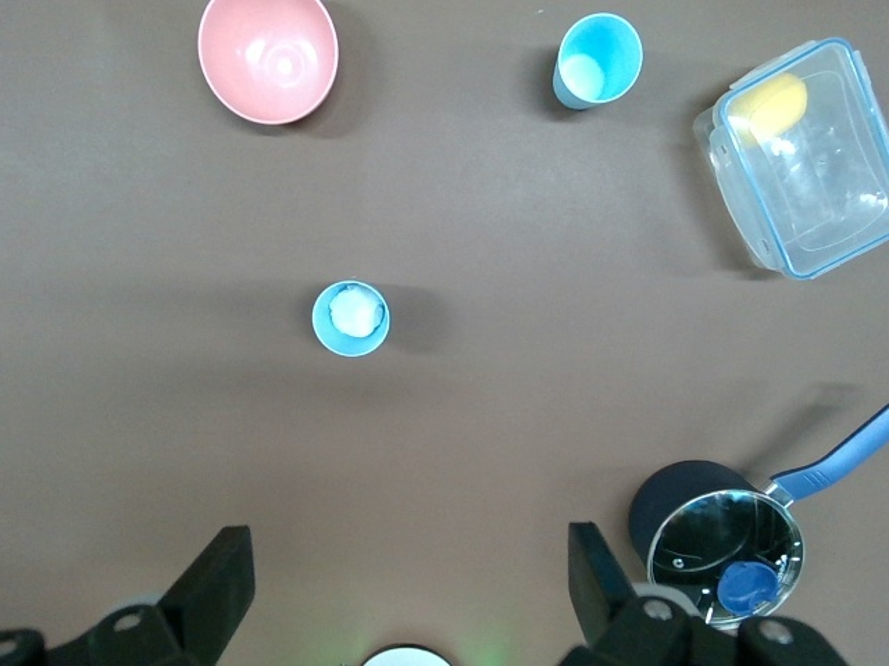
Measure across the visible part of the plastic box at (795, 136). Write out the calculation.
Physical size: about 21.0 cm
Edges: (763, 64), (850, 258)
Apparent size = sqrt((850 - 763)^2 + (258 - 64)^2) = 213 px
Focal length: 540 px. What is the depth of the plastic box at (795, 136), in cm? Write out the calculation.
Distance from the camera = focal length * physical size / apparent size = 540 * 21.0 / 213 = 53.2 cm
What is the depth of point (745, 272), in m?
0.604
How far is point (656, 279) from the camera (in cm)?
60.6
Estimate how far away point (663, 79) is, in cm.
56.2
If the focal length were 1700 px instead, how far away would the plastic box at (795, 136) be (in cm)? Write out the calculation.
Distance from the camera = focal length * physical size / apparent size = 1700 * 21.0 / 213 = 167.6 cm
